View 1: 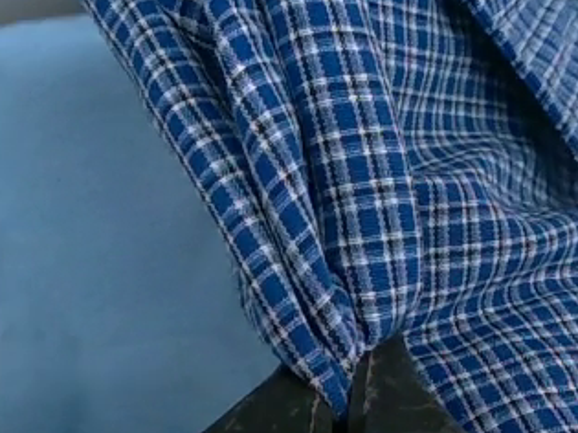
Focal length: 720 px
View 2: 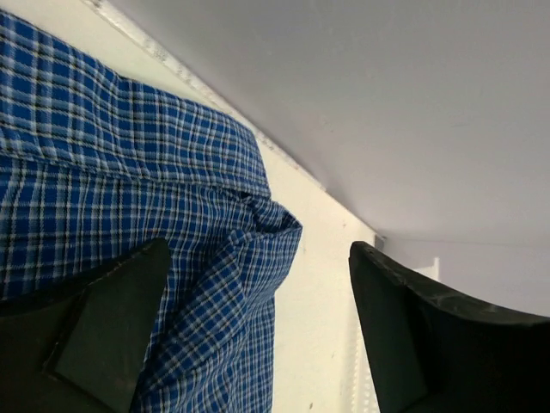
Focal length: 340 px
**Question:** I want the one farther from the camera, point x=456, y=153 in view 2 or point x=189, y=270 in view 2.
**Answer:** Point x=456, y=153 in view 2

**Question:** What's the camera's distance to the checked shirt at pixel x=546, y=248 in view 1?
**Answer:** 164 mm

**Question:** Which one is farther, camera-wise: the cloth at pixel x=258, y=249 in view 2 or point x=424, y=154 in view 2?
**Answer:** Point x=424, y=154 in view 2

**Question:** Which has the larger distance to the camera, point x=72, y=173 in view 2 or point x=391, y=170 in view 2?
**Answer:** Point x=391, y=170 in view 2

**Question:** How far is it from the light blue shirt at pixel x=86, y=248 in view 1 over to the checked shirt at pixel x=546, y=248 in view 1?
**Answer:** 176 mm

